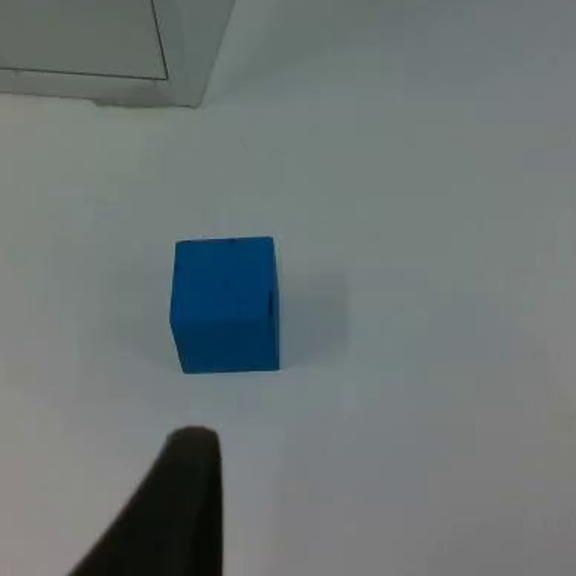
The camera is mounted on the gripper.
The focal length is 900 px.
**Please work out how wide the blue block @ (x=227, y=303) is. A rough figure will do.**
approximately 2 inches

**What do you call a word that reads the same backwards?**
A palindrome

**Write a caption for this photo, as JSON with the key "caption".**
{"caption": "A small blue block on a plain white surface, with a grey object in the corner and a dark gripper finger at the edge"}

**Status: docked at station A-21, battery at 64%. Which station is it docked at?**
It is docked at station A-21.

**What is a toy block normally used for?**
Stacking and building

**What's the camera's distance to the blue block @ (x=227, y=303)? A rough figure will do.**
approximately 16 inches

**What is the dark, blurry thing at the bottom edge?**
It looks like a finger of the gripper holding the camera.

